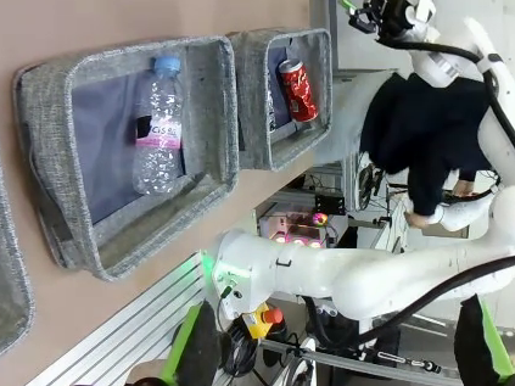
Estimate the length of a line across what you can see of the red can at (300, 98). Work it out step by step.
Physical span: about 13.2 cm
Edges: (289, 60), (307, 121)
Span in the image = sqrt((307 - 289)^2 + (121 - 60)^2) = 64 px
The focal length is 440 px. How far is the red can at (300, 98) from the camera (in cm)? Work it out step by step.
Depth = focal length * physical span / span in the image = 440 * 13.2 / 64 = 90.8 cm
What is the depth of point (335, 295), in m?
0.881
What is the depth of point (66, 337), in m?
0.435
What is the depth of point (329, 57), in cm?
90.1
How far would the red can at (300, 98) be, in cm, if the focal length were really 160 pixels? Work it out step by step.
Depth = focal length * physical span / span in the image = 160 * 13.2 / 64 = 33.0 cm
